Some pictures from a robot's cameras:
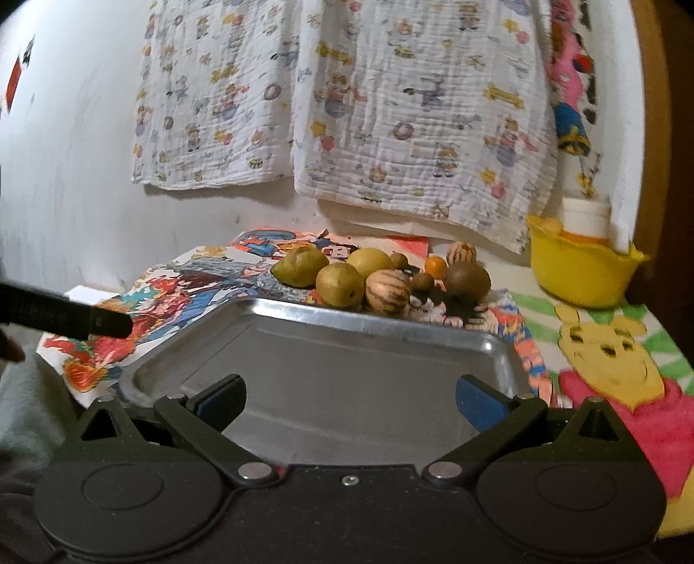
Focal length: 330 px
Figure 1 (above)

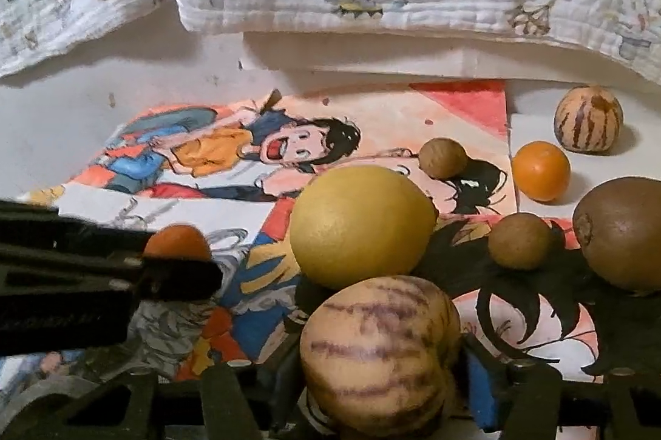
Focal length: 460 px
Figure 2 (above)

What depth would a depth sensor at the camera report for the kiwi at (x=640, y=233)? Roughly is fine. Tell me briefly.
It's roughly 17 cm from the lens.
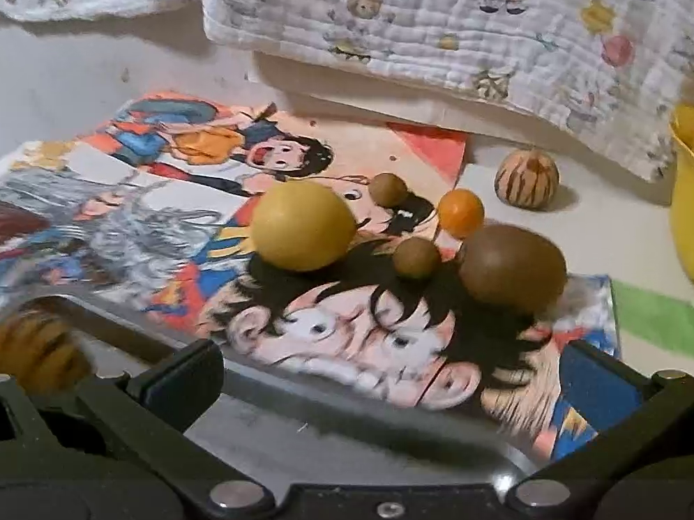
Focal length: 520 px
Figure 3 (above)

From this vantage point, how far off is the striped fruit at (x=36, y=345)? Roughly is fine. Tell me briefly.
Roughly 17 cm.
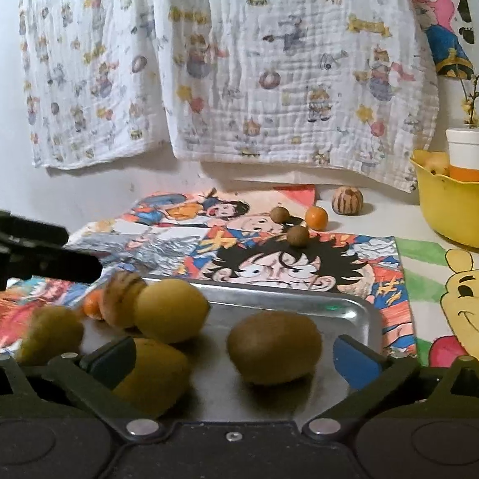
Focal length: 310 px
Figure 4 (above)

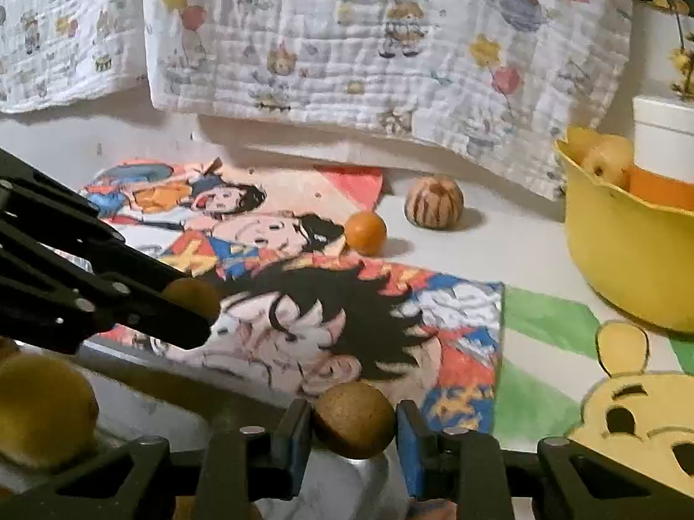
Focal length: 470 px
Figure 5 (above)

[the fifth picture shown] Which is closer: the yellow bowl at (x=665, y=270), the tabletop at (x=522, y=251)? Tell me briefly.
It looks like the yellow bowl is nearer.
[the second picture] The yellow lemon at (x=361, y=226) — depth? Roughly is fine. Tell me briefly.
Approximately 18 cm.
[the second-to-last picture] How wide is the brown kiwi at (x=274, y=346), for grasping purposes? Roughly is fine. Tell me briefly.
Roughly 6 cm.
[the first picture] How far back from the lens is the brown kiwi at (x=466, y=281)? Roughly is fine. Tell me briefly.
39 cm from the camera.
